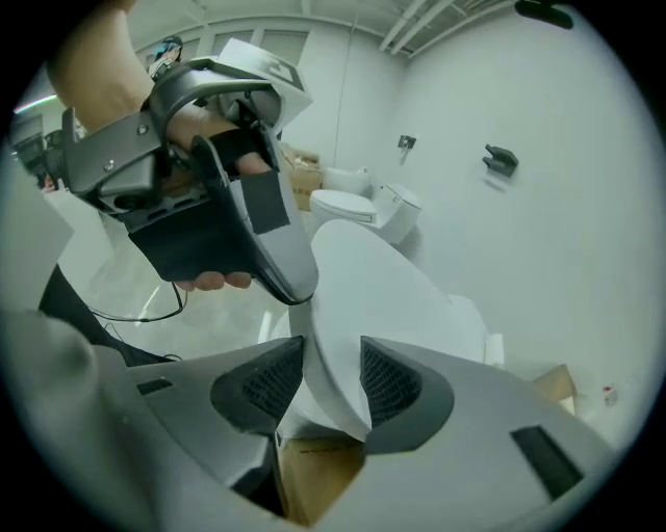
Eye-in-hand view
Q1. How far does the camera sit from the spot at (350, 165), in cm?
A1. 243.7

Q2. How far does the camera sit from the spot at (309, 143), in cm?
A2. 220.0

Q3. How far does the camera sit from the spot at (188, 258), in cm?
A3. 7.3

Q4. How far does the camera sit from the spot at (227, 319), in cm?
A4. 68.0

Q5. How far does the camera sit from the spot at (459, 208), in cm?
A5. 77.7

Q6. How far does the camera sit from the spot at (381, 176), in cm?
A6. 196.8

